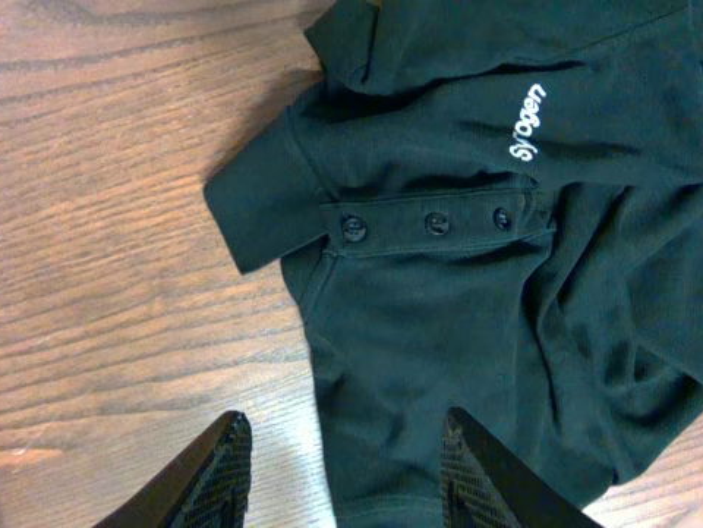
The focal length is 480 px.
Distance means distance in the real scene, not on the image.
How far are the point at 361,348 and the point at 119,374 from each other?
0.146m

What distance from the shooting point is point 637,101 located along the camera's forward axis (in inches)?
10.29

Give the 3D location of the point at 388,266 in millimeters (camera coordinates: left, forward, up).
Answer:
(-20, 266, -1)

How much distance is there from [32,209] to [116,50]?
0.103 metres

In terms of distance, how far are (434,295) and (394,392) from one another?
6.1cm

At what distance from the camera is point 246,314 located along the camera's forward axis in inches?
11.16

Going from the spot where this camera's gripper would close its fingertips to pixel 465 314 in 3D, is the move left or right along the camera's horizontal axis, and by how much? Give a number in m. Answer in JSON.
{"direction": "right", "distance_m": 0.068}

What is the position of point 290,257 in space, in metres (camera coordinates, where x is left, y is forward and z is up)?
(0.035, 0.274, 0.004)

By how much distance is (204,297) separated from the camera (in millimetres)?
280

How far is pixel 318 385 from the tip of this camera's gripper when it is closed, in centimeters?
19.9

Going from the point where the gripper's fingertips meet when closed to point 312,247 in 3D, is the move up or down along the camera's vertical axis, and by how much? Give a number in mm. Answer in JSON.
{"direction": "up", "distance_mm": 43}

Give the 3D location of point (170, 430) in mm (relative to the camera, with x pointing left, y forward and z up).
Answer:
(111, 286, -102)

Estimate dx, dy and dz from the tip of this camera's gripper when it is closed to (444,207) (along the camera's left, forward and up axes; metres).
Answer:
(-0.054, 0.161, 0.064)

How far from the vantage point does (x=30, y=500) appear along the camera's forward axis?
11.13 inches

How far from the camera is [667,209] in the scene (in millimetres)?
277

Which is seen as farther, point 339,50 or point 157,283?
point 157,283

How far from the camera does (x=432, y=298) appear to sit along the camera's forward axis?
0.272 m

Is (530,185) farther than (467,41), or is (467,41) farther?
(530,185)

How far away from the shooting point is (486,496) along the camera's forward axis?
7.1 cm

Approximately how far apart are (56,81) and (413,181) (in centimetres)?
21.0

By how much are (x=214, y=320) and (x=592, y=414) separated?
0.232 meters

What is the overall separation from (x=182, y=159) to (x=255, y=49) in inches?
2.98

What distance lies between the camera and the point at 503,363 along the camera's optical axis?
27.2 cm

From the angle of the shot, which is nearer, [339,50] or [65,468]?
[339,50]

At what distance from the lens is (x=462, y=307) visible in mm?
272
